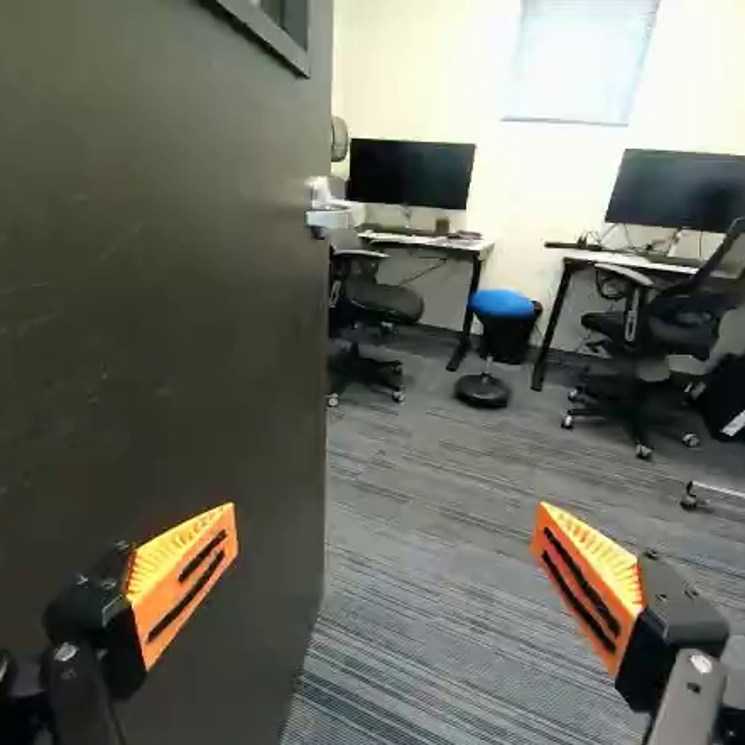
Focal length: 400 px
Swinging the camera left or right would put the blue-topped stool at x=505, y=313 closer to the centre of view. Which is it?
=> right
Suppose the gripper picks items starting from the bottom of the frame and working up. Which of the monitor at x=394, y=173 or the blue-topped stool at x=505, y=313 does it pick second?
=> the monitor
